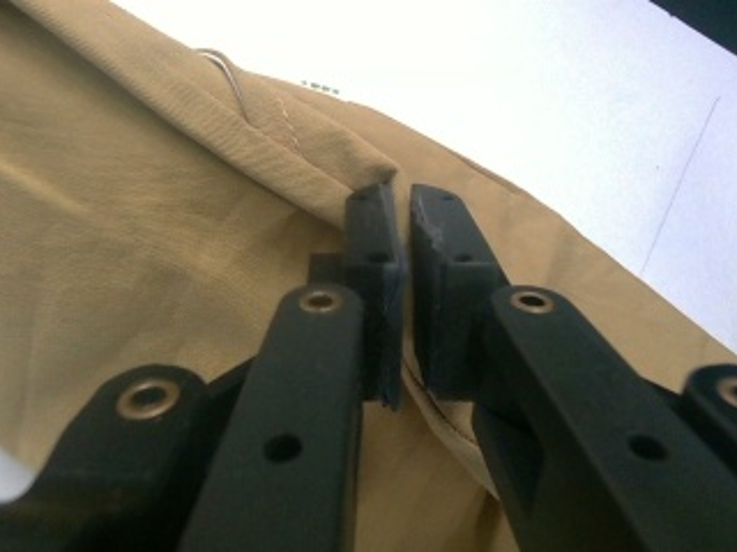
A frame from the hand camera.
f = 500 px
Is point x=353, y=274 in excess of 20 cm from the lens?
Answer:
no
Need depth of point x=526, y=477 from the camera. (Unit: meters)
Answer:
0.073 m or so.
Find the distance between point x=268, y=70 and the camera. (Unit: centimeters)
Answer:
Around 22.7 cm.
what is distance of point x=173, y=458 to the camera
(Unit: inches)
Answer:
Maybe 2.2 in.
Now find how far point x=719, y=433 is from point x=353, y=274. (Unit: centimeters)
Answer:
I'd say 5.8 cm.
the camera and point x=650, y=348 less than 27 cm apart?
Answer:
yes
